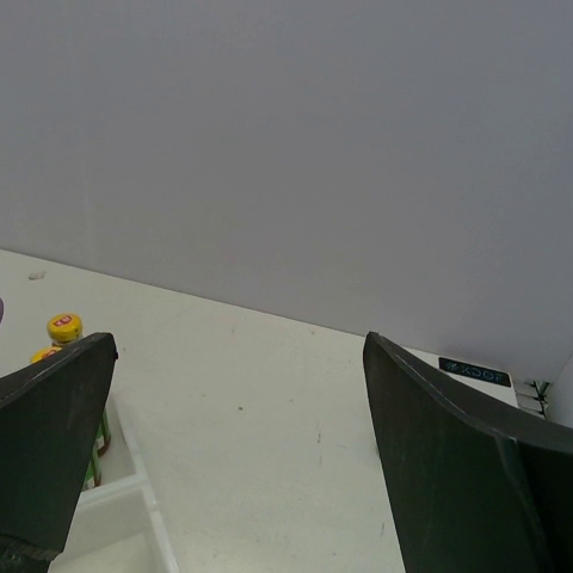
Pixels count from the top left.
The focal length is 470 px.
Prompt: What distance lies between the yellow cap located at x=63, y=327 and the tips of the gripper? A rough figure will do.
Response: ~36 cm

